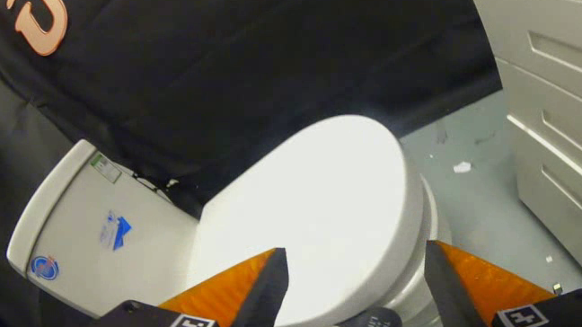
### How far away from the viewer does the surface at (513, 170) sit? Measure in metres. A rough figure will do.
~0.64 meters.

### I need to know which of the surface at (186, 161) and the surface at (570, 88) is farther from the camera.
The surface at (186, 161).

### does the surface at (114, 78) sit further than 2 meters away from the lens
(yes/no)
No.

